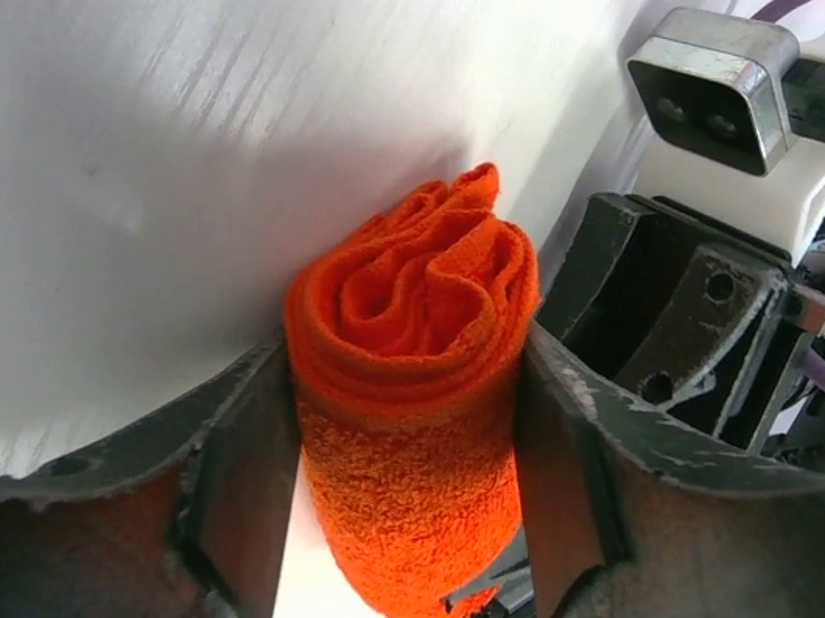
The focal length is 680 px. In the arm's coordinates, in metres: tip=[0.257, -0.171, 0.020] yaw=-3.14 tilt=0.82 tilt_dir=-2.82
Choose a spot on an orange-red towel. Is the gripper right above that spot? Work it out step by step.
Orange-red towel: pixel (411, 305)
Going straight down, the gripper lands at: (351, 296)
Offset right in the image ≈ -0.006 m (measured parallel to the ground, though from here the point appears right of the landing spot)
Offset up in the image ≈ 0.018 m
Image right, in the arm's axes = (cos(yaw), sin(yaw)) = (cos(-3.14), sin(-3.14)) = (-1.000, -0.002)
Image up, in the arm's axes = (-sin(yaw), cos(yaw)) = (0.002, -1.000)
Move = offset right × image right + offset up × image up = -0.006 × (-1.000, -0.002) + 0.018 × (0.002, -1.000) = (0.006, -0.018) m
Goal = tip + move = (0.257, -0.171) + (0.006, -0.018) = (0.263, -0.189) m
Length of the move = √(0.006² + (-0.018)²) = 0.019 m
Lined up (within 0.02 m)? 0.019 < 0.02, so yes
